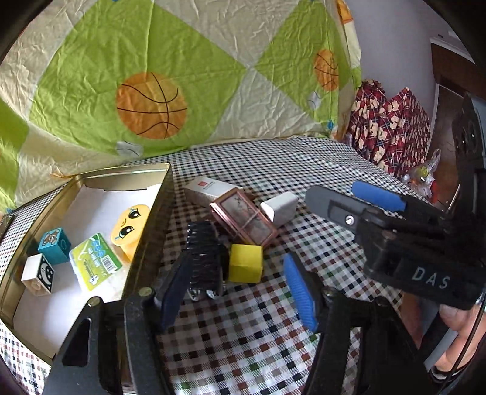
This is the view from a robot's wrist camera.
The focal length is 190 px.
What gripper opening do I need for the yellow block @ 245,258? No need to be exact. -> The yellow block @ 245,258: about 3cm.
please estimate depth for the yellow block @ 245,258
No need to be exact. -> Roughly 16cm from the viewpoint.
